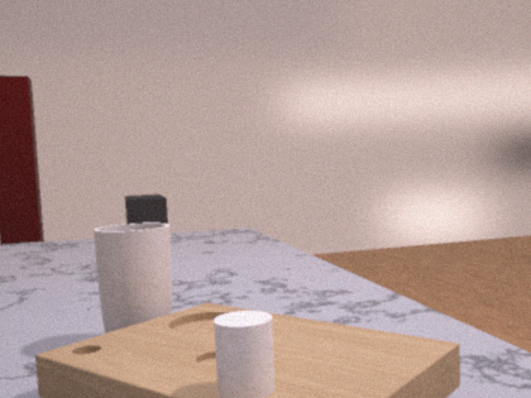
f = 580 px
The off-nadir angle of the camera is 86°.
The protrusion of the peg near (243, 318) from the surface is 35mm.
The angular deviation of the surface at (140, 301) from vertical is 3°.
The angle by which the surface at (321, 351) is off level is 0°.
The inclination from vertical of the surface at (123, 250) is 0°.
